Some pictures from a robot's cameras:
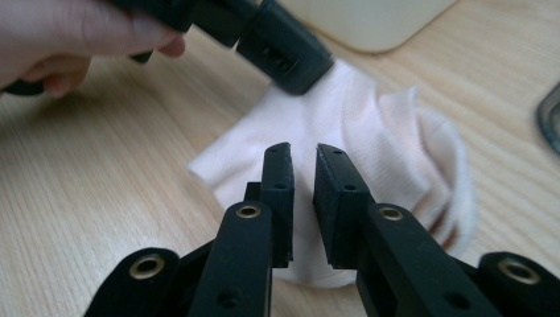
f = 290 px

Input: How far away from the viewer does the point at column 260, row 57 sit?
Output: 120 millimetres
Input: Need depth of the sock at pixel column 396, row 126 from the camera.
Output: 106 millimetres
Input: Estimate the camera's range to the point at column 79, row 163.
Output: 143 millimetres
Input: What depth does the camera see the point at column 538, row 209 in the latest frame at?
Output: 119 millimetres
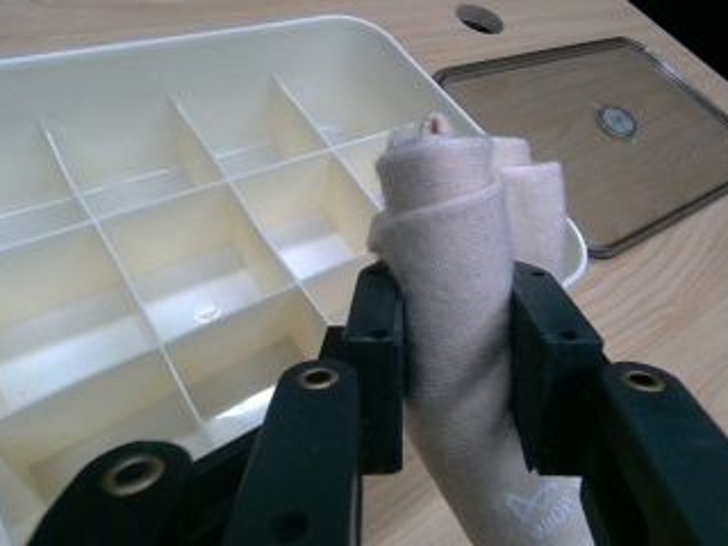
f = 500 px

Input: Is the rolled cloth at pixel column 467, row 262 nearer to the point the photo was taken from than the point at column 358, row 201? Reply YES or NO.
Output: YES
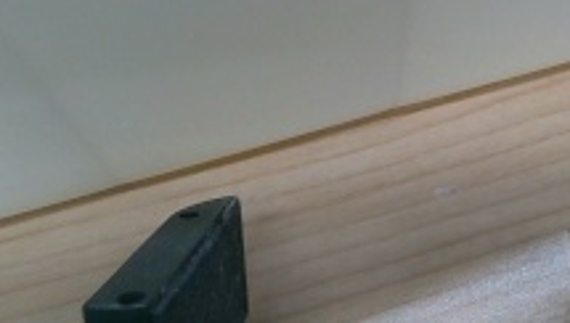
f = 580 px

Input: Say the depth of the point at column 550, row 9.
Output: 107 millimetres
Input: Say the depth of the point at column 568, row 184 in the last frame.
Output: 112 millimetres
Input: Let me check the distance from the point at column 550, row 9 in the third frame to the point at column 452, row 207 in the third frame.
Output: 43 millimetres
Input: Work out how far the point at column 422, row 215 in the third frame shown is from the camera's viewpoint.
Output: 112 millimetres
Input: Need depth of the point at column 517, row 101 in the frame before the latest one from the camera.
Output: 403 millimetres
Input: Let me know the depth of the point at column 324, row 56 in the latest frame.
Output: 103 millimetres
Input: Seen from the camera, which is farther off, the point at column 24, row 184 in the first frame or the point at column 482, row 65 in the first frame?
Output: the point at column 482, row 65 in the first frame
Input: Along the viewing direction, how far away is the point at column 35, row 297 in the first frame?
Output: 111 millimetres
